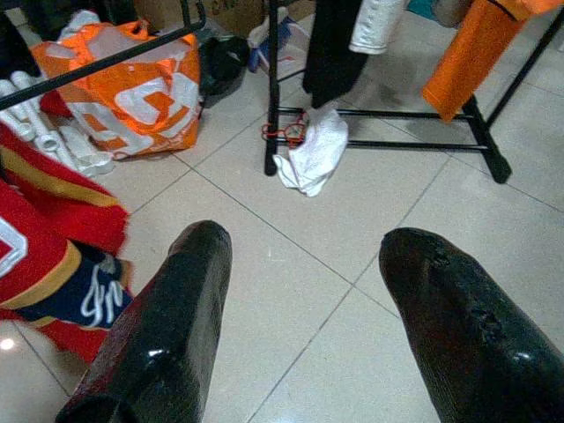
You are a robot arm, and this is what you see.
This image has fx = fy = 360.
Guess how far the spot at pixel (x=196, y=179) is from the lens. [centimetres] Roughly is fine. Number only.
99
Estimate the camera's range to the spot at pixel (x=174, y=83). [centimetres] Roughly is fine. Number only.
86
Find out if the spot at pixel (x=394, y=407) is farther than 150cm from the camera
No.
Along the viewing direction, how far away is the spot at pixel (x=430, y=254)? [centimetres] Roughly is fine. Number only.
8
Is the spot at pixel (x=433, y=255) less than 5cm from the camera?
No.
